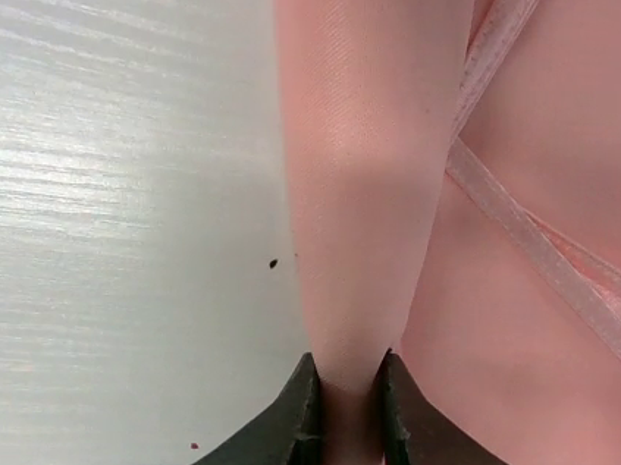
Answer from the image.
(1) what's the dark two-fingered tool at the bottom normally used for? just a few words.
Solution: gripping and picking things up
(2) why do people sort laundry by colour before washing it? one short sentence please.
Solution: so that dye from darker clothes doesn't run onto lighter ones.
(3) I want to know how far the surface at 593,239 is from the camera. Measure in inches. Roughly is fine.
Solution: 6
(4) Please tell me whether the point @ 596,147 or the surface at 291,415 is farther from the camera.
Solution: point @ 596,147
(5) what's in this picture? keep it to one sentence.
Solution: a dark two-fingered gripper is pinching a piece of pink fabric over a pale, wood-grained surface with a couple of small dark specks on it.
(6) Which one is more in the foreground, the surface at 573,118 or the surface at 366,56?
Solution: surface at 366,56
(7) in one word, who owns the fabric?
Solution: unknown
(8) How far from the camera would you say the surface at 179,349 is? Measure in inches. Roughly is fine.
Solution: 6
